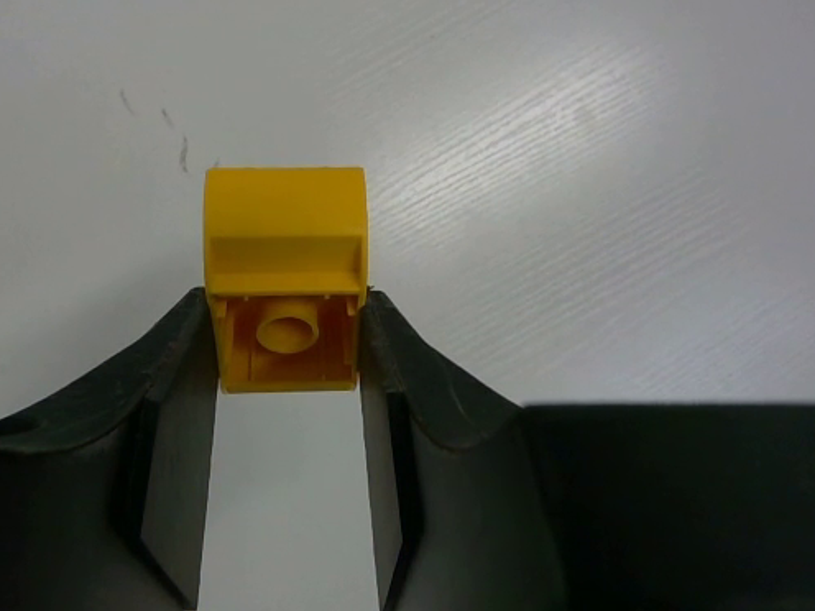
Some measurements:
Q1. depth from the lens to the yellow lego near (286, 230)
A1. From the viewpoint of this photo, the yellow lego near (286, 230) is 122 mm away.

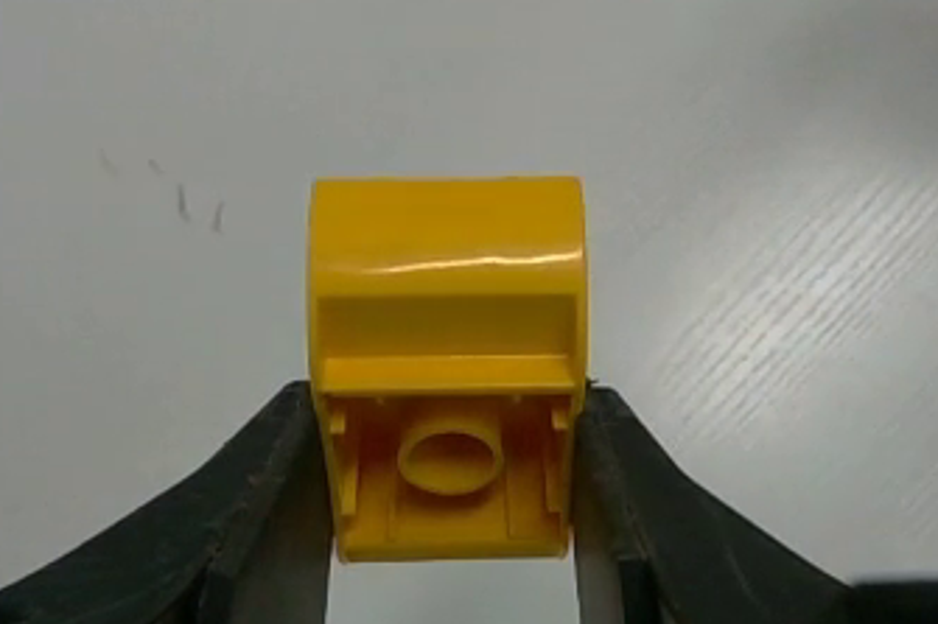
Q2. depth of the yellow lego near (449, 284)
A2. From the viewpoint of this photo, the yellow lego near (449, 284) is 122 mm away.

